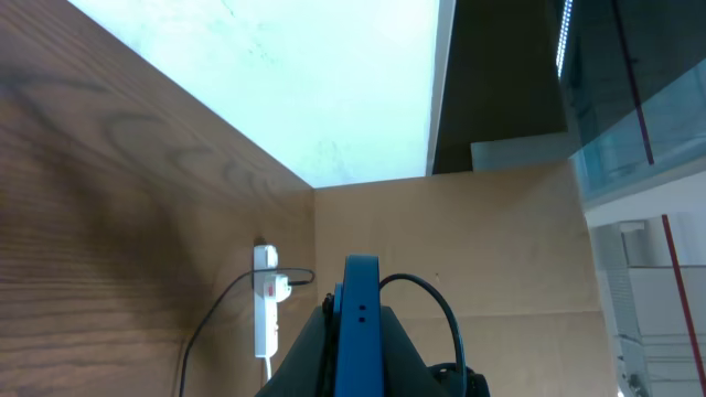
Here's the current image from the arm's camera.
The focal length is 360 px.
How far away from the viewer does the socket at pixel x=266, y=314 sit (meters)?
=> Approx. 0.666 meters
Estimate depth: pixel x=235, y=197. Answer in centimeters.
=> Approx. 63.8 centimeters
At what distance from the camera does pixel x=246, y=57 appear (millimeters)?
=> Approx. 448 millimeters
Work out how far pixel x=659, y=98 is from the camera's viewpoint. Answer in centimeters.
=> Approx. 252.1 centimeters
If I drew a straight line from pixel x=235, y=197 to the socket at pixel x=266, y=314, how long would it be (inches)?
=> Approx. 8.8 inches
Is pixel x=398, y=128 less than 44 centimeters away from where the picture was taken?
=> No
